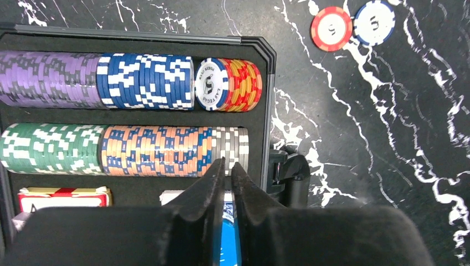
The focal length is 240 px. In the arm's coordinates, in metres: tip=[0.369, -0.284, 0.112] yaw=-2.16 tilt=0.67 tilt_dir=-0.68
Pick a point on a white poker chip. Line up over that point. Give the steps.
White poker chip: pixel (374, 19)
Where the gripper would land: (224, 152)
Offset right in the picture ~ 0.145 m
Offset up in the picture ~ 0.109 m
Picture right, in the arm's axes = (cos(yaw), sin(yaw)) = (cos(-2.16), sin(-2.16)) = (-0.556, -0.831)
Picture up, in the arm's axes = (-sin(yaw), cos(yaw)) = (0.831, -0.556)
Move = offset right * picture right + offset up * picture up = 0.145 * (-0.556, -0.831) + 0.109 * (0.831, -0.556) = (0.010, -0.181) m
Goal = tip + move = (0.369, -0.284) + (0.010, -0.181) = (0.379, -0.465) m
Distance to move = sqrt(0.010**2 + (-0.181)**2) = 0.181 m
Lined up to begin with (within 0.02 m)? 0.181 >= 0.02, so no
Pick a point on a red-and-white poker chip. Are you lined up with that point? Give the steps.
Red-and-white poker chip: pixel (332, 23)
Where the gripper would land: (224, 152)
Offset right in the picture ~ 0.104 m
Offset up in the picture ~ 0.104 m
Picture right, in the arm's axes = (cos(yaw), sin(yaw)) = (cos(-2.16), sin(-2.16)) = (-0.556, -0.831)
Picture up, in the arm's axes = (-sin(yaw), cos(yaw)) = (0.831, -0.556)
Move = offset right * picture right + offset up * picture up = 0.104 * (-0.556, -0.831) + 0.104 * (0.831, -0.556) = (0.029, -0.144) m
Goal = tip + move = (0.369, -0.284) + (0.029, -0.144) = (0.398, -0.428) m
Distance to move = sqrt(0.029**2 + (-0.144)**2) = 0.147 m
Lined up (within 0.02 m)? 0.147 >= 0.02, so no
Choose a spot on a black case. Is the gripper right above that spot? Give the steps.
Black case: pixel (136, 190)
Where the gripper would land: (224, 152)
Offset right in the picture ~ -0.071 m
Offset up in the picture ~ -0.036 m
Picture right, in the arm's axes = (cos(yaw), sin(yaw)) = (cos(-2.16), sin(-2.16)) = (-0.556, -0.831)
Picture up, in the arm's axes = (-sin(yaw), cos(yaw)) = (0.831, -0.556)
Move = offset right * picture right + offset up * picture up = -0.071 * (-0.556, -0.831) + (-0.036) * (0.831, -0.556) = (0.010, 0.079) m
Goal = tip + move = (0.369, -0.284) + (0.010, 0.079) = (0.379, -0.205) m
Distance to move = sqrt(0.010**2 + 0.079**2) = 0.080 m
Lined up (within 0.02 m)? 0.080 >= 0.02, so no
